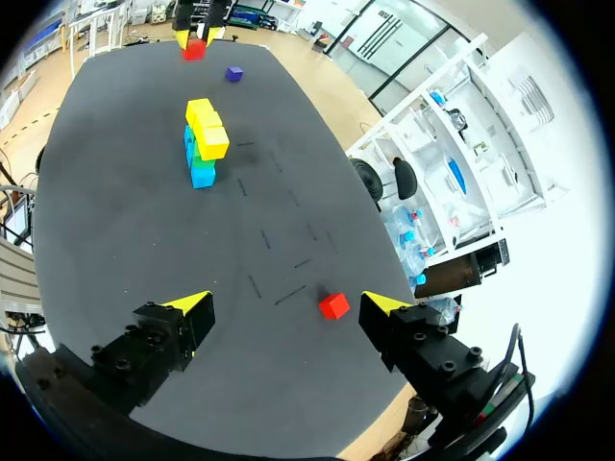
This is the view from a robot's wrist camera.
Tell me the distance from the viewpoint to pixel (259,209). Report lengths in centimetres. Approx. 31 cm.
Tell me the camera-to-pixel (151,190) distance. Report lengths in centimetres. Approx. 24 cm.
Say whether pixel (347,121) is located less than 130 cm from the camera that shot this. Nope.
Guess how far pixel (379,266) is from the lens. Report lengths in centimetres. Approx. 39 cm.
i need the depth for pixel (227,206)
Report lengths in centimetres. Approx. 29 cm.
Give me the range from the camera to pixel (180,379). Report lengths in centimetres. Approx. 17 cm.
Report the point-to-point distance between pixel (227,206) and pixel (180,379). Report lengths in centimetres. Approx. 26 cm.
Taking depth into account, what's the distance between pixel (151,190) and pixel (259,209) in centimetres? Approx. 17 cm.
